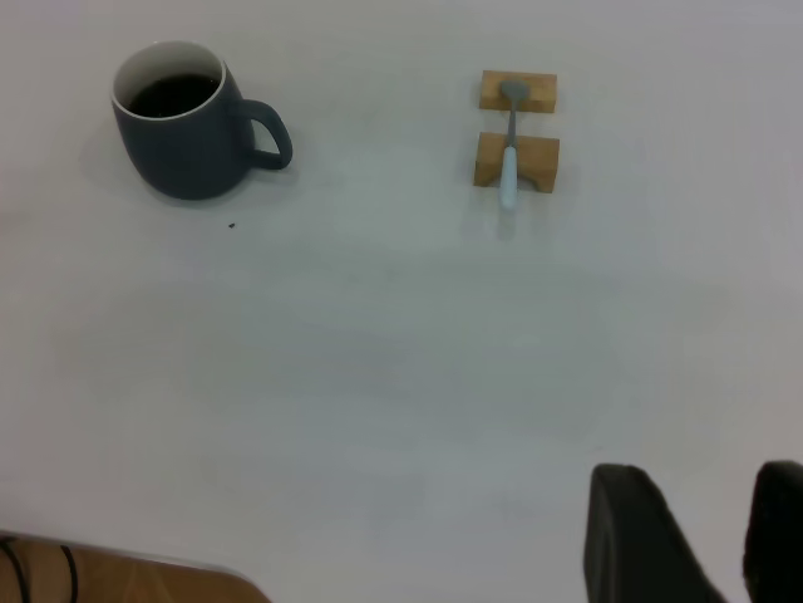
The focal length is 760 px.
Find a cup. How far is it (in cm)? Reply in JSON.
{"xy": [188, 145], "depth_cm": 53.5}
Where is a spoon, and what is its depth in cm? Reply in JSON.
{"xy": [511, 150], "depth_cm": 54.8}
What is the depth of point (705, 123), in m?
0.61
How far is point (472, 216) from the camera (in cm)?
57.1
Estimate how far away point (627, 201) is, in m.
0.57
